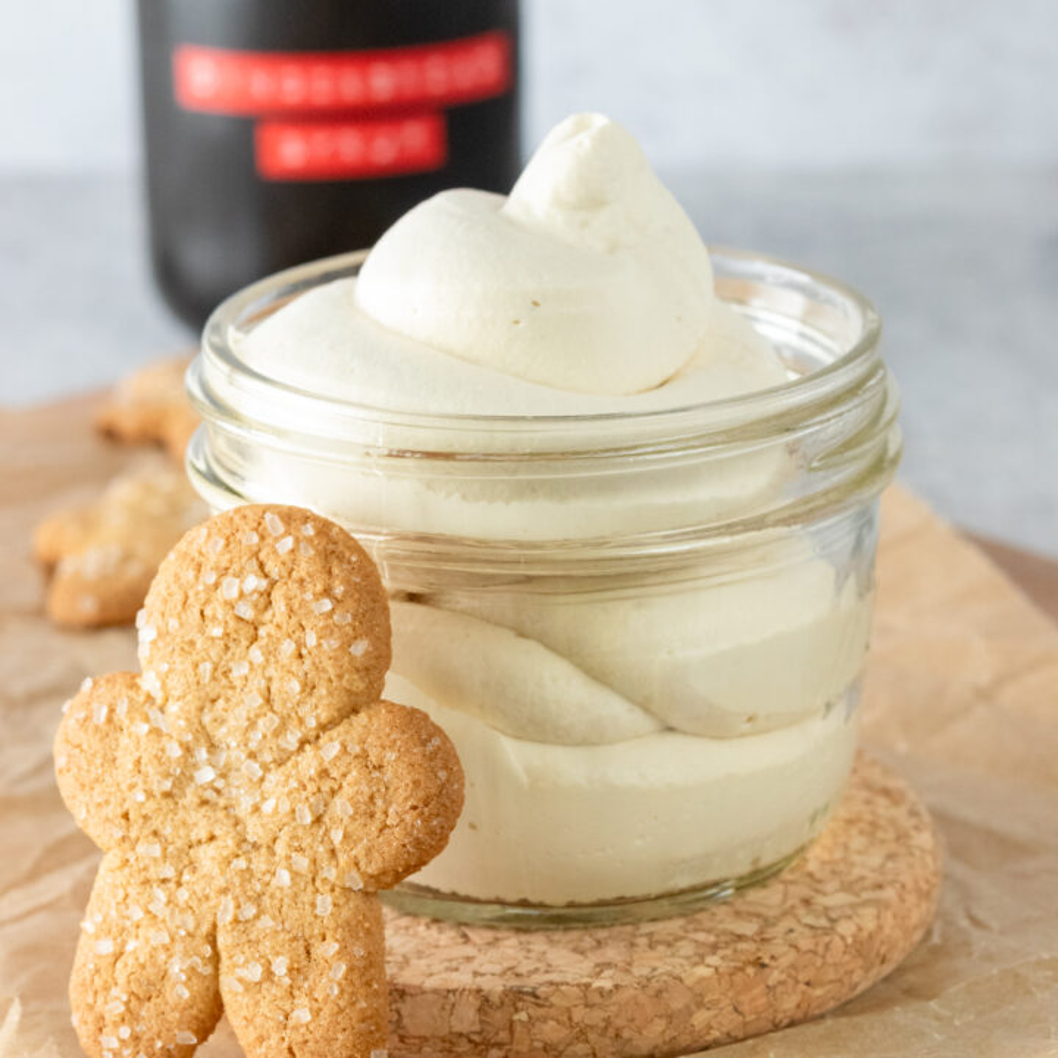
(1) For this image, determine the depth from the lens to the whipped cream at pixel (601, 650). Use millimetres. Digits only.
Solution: 300
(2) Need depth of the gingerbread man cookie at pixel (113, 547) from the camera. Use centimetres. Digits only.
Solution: 44.3
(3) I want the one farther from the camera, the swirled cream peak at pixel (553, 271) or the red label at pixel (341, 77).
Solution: red label
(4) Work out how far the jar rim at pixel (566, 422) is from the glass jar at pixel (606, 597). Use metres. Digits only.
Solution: 0.020
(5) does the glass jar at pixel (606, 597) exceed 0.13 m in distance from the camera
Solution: yes
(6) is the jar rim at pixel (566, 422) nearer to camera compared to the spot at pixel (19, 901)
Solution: yes
